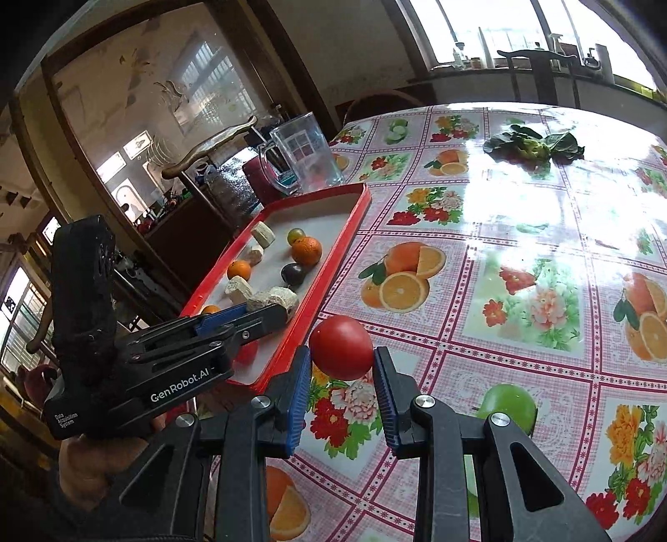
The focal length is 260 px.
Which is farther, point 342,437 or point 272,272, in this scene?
point 272,272

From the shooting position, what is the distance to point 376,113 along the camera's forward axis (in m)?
1.51

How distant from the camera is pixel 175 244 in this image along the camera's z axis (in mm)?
1046

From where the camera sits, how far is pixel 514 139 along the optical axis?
0.950 feet

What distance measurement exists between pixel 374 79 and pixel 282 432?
6.306 ft

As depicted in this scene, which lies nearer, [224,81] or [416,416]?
[416,416]

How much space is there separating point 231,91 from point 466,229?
1791mm

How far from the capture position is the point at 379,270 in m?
0.26

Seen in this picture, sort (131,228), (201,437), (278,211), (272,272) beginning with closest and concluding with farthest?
(201,437) → (272,272) → (278,211) → (131,228)

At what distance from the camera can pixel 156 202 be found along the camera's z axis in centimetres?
105.0

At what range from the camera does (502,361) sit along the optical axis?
0.14 metres

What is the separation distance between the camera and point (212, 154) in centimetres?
72.5

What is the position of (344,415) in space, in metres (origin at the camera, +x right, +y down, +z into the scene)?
(0.003, 0.091, 0.167)

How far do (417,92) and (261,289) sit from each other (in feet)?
5.55

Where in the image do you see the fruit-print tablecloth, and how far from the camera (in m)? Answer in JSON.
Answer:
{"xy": [500, 267], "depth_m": 0.195}

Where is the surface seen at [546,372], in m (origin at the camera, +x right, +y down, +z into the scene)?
(0.137, 0.057, 0.123)

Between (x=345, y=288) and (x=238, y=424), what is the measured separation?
199 millimetres

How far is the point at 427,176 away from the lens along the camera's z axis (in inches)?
13.88
